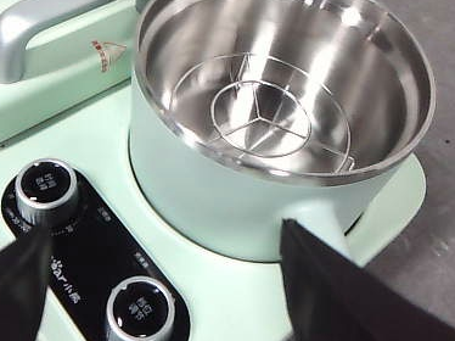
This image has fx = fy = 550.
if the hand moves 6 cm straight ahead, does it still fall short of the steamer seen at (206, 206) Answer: Yes.
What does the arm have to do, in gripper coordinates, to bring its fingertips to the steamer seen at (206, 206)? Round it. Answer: You'd move 2 cm right, 7 cm down and 13 cm forward.
